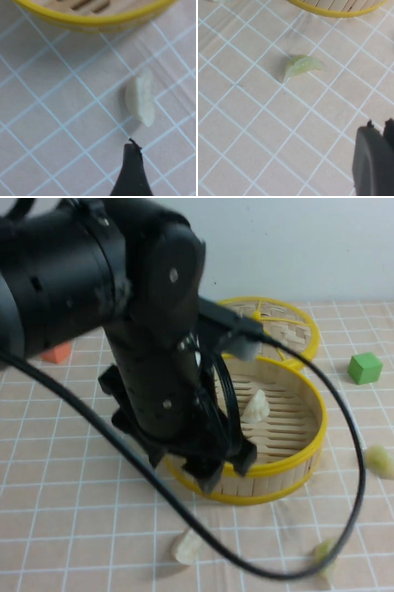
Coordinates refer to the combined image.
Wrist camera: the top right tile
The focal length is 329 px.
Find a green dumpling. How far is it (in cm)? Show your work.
Pixel: (300, 65)
Opposite edges: (284, 70), (318, 59)
Size in the image = sqrt((318 - 284)^2 + (70 - 59)^2) = 36 px
Actual size ≈ 4.6 cm
Distance from the camera = focal length * actual size / size in the image = 329 * 4.6 / 36 = 42.0 cm
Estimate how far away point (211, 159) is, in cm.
39.9
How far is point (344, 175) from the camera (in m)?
0.41
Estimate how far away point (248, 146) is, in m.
0.41
